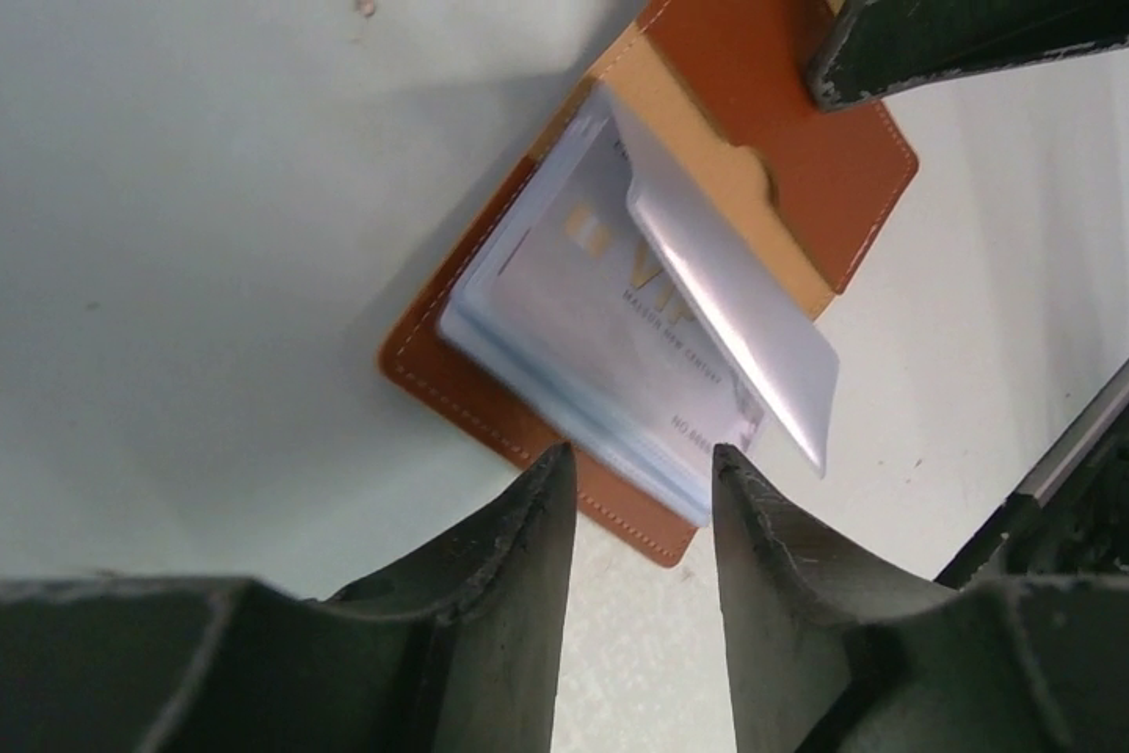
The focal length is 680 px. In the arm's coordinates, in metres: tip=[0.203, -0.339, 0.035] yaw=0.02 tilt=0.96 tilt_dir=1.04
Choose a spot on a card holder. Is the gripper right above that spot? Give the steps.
Card holder: at (805, 210)
Going straight down, the gripper lands at: (591, 444)
Error right in the image ~ 0.074 m
Error up in the image ~ 0.063 m
Image right, in the arm's axes = (cos(yaw), sin(yaw)) = (cos(0.02), sin(0.02)) = (1.000, 0.020)
Image up, in the arm's axes = (-sin(yaw), cos(yaw)) = (-0.020, 1.000)
Move = error right * image right + error up * image up = 0.074 * (1.000, 0.020) + 0.063 * (-0.020, 1.000) = (0.073, 0.064) m
New position = tip + move = (0.203, -0.339) + (0.073, 0.064) = (0.276, -0.275) m
Length of the move = sqrt(0.073**2 + 0.064**2) = 0.097 m
Lined up (within 0.02 m)? 0.097 >= 0.02, so no
